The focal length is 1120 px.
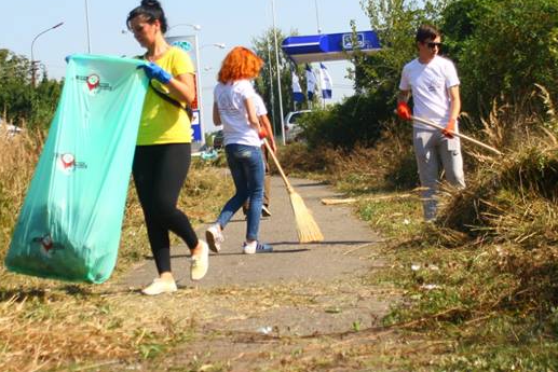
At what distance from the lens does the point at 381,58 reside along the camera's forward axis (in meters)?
26.6

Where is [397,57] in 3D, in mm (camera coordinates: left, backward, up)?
(-2743, -25837, 2966)

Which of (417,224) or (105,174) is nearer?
(105,174)

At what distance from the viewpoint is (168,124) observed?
7.28 m

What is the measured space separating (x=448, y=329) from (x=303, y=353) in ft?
2.70

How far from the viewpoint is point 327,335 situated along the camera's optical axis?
5.64 m

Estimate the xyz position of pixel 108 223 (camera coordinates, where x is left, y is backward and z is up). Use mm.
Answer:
(1029, -6801, -227)

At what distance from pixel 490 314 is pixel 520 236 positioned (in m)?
1.26

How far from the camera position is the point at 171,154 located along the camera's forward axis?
7.25 meters

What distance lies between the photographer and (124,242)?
35.5ft

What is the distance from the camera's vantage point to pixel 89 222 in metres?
6.70

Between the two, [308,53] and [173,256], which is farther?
[308,53]

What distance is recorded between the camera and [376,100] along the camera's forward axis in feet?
87.9

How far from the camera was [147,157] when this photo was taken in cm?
730

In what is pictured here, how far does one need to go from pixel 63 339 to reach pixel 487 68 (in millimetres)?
11723

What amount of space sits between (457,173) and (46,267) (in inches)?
175

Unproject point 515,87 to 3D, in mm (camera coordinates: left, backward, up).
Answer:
(-3241, -15336, 1346)

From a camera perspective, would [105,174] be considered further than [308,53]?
No

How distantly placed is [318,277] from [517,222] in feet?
4.66

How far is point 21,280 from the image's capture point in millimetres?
7887

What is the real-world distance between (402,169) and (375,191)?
87cm

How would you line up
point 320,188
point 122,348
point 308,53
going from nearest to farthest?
point 122,348 → point 320,188 → point 308,53

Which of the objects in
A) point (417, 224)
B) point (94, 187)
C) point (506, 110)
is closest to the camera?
point (94, 187)
